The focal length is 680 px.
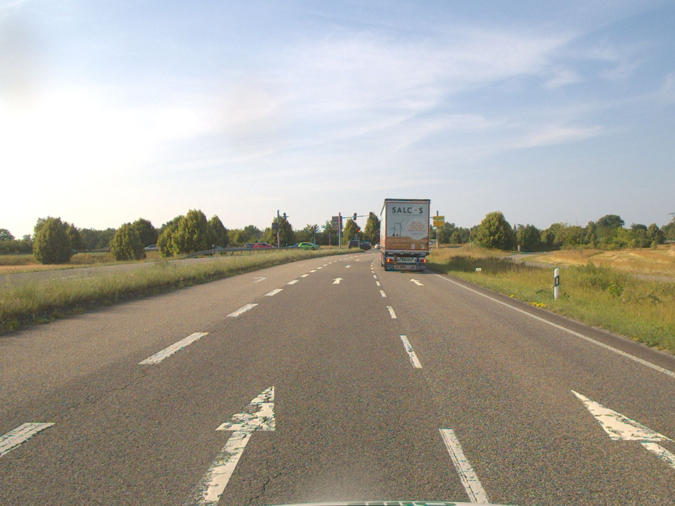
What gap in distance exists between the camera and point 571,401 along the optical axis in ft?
21.7

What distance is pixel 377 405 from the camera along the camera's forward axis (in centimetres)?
648

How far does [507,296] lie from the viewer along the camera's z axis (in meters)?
21.2

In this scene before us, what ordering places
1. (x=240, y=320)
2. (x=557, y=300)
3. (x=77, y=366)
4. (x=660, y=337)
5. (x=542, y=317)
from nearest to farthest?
1. (x=77, y=366)
2. (x=660, y=337)
3. (x=240, y=320)
4. (x=542, y=317)
5. (x=557, y=300)

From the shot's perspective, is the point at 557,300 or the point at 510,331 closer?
the point at 510,331

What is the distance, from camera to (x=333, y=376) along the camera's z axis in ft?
25.7

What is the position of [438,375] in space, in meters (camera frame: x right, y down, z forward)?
(1.20, 1.38, 8.01)

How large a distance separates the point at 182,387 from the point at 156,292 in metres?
14.0

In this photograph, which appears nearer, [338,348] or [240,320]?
[338,348]

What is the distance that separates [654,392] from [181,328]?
811 centimetres

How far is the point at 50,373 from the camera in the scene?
26.9ft

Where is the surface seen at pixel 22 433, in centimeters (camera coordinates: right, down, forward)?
(-252, 138, 558)

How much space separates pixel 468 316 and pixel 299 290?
27.7 ft

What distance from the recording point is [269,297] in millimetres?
19604

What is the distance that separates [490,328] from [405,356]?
3.76 metres

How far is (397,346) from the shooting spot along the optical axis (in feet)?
33.4

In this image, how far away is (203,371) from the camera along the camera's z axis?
8.16 metres

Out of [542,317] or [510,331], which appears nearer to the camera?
[510,331]

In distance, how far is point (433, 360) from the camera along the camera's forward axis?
9004 mm

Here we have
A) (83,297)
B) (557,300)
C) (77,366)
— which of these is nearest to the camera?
(77,366)

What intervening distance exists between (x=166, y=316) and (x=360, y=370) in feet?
23.7

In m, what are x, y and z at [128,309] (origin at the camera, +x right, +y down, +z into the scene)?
(-4.82, 1.24, 15.92)

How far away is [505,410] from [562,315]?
9.70m
